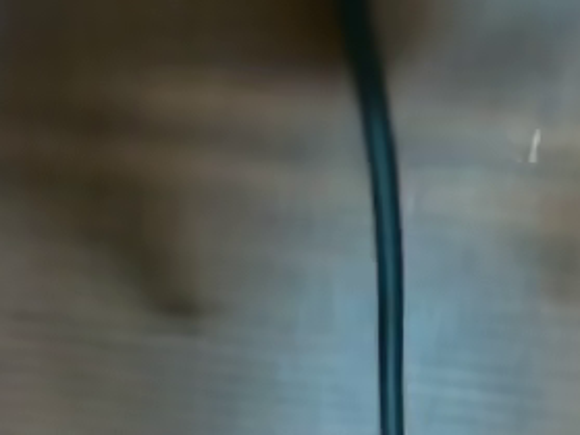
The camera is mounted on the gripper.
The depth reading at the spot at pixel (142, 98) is 9.7 centimeters.
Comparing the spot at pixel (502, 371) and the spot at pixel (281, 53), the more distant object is the spot at pixel (502, 371).
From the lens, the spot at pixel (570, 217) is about 9.7 centimeters away.
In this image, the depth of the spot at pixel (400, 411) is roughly 11.8 centimeters.
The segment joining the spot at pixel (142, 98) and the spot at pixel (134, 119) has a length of 0.3 centimeters.
